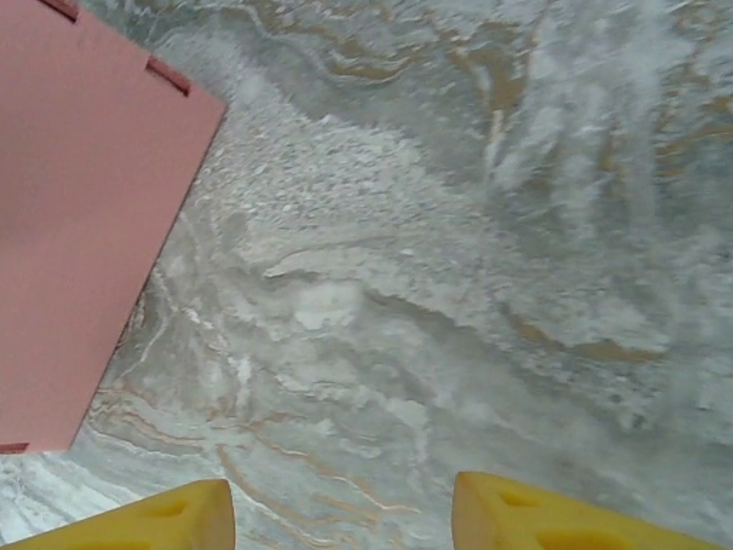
Q: Which of point <174, 443> and the box near <9, 222> is at the greater distance from the camera? Reply in plain English.
A: Checking point <174, 443> against the box near <9, 222>, the farther from the camera turns out to be point <174, 443>.
Q: Which is the far one, point <211, 9> or point <712, 221>? Reply in plain English.
A: For point <211, 9> versus point <712, 221>, the deeper object is point <211, 9>.
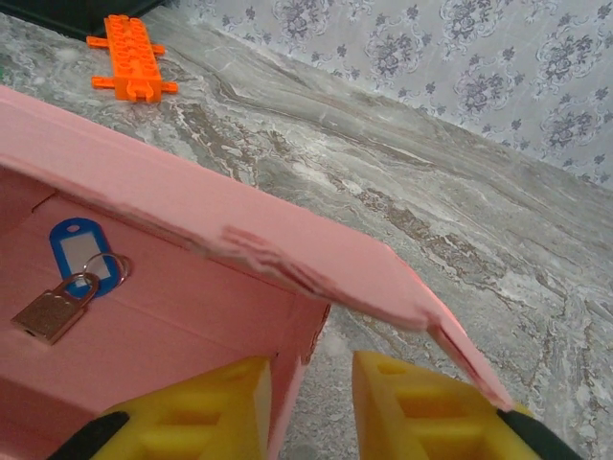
Q: Which of point <192, 276> and the padlock near <48, 310> is at the greater distance from the camera? Reply in plain English.
A: Checking point <192, 276> against the padlock near <48, 310>, the farther from the camera turns out to be point <192, 276>.
Q: Which is the far one, the blue tag near <79, 247> or point <57, 333>? Reply in plain English.
A: For the blue tag near <79, 247> versus point <57, 333>, the deeper object is the blue tag near <79, 247>.
